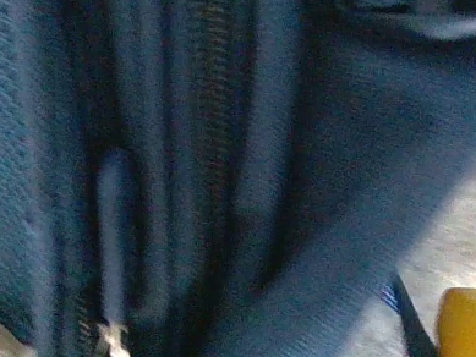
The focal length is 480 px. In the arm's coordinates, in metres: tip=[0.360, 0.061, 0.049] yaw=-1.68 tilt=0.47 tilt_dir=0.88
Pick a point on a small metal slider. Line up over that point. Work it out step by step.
Small metal slider: pixel (110, 352)
Where the gripper would land: (216, 315)
Offset right in the picture ≈ -0.018 m
Offset up in the picture ≈ -0.006 m
Picture right, in the arm's axes = (cos(yaw), sin(yaw)) = (cos(-1.68), sin(-1.68)) = (-0.109, -0.994)
Picture up, in the arm's axes = (-sin(yaw), cos(yaw)) = (0.994, -0.109)
Move = offset right × picture right + offset up × picture up = -0.018 × (-0.109, -0.994) + (-0.006) × (0.994, -0.109) = (-0.004, 0.019) m
New position = tip + move = (0.360, 0.061) + (-0.004, 0.019) = (0.356, 0.080) m
Length of the move = √((-0.004)² + 0.019²) = 0.019 m
Lined up before moving (within 0.02 m)? 0.019 < 0.02, so yes
